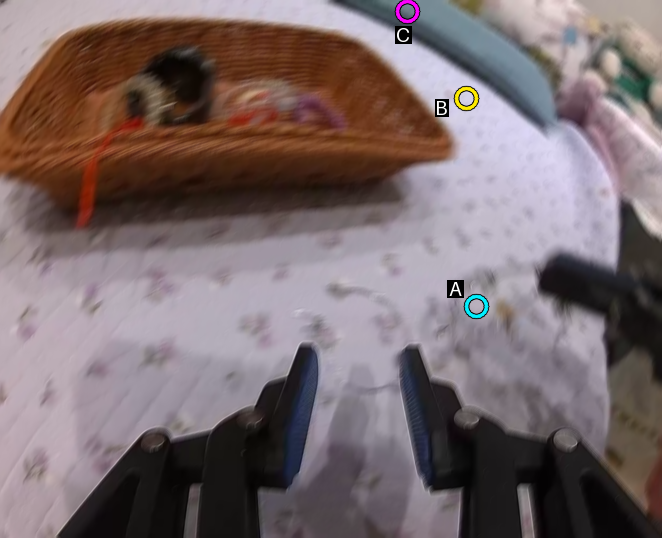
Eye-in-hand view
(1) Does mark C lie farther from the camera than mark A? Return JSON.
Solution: {"result": true}
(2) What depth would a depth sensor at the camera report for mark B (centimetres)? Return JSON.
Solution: {"result_cm": 49.2}
